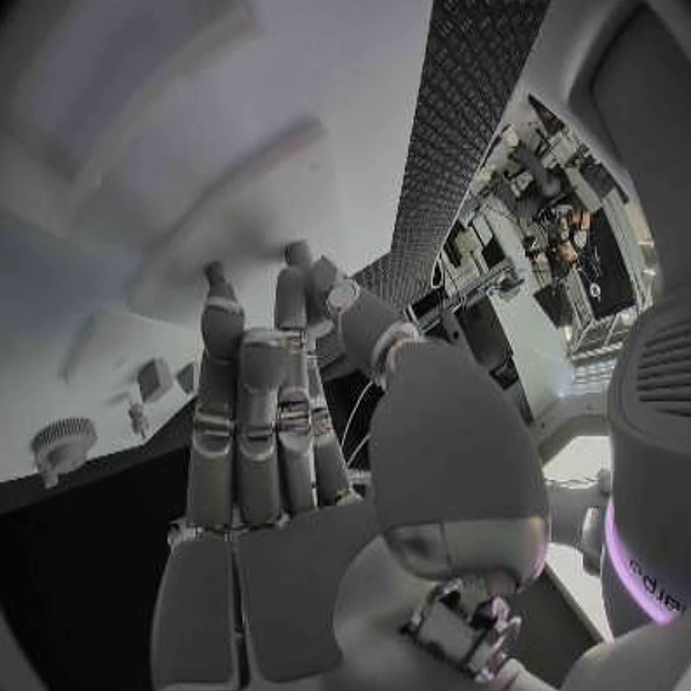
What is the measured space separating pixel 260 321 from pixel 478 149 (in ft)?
0.73

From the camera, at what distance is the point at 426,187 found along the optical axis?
6.91 inches

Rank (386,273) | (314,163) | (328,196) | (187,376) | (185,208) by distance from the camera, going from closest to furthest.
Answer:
1. (185,208)
2. (314,163)
3. (328,196)
4. (187,376)
5. (386,273)

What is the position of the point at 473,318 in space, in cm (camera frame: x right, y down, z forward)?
(73.4, -13.3, 122.2)

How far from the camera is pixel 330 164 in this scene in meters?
0.10

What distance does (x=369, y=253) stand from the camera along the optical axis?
22.0 centimetres

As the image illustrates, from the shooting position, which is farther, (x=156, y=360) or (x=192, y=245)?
(x=156, y=360)

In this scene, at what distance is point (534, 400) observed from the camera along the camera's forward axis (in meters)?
2.72

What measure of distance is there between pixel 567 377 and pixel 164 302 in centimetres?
404.5

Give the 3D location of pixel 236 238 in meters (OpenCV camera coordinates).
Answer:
(-0.054, -0.043, 0.104)

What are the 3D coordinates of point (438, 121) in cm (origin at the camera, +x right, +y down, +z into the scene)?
(5.5, -11.0, 11.2)

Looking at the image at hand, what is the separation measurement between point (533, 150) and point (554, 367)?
7.719 feet

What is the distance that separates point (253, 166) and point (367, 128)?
54 mm

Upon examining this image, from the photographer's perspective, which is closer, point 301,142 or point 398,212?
point 301,142

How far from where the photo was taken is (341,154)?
10.0 cm

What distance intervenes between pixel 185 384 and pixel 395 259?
0.25 meters

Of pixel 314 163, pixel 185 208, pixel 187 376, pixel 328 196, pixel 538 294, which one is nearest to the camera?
pixel 185 208

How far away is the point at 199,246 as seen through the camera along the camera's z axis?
0.306 feet

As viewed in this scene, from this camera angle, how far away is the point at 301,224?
12.7 centimetres

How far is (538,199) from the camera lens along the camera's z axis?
1.68 metres

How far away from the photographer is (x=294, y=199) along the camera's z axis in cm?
10.8

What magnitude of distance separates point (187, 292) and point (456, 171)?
0.22 metres

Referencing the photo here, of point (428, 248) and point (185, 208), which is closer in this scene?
point (185, 208)
